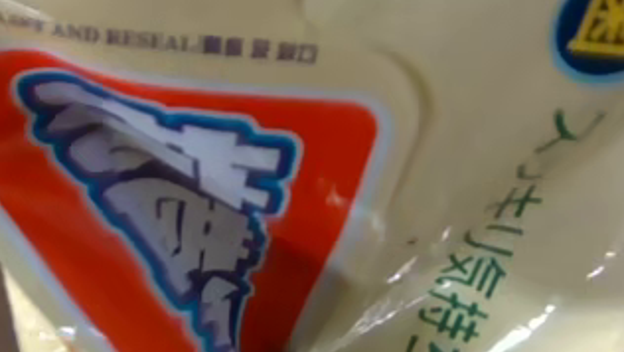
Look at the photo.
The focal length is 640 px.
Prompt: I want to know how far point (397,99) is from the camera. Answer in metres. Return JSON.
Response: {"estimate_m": 0.093}

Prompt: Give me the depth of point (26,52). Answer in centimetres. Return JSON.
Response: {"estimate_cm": 7.6}

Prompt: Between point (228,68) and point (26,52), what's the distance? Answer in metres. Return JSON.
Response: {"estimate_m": 0.025}

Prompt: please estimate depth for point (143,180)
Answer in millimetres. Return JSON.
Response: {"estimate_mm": 78}

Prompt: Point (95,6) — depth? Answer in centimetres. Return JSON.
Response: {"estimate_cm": 7.8}

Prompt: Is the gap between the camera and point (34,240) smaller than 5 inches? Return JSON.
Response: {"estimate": true}

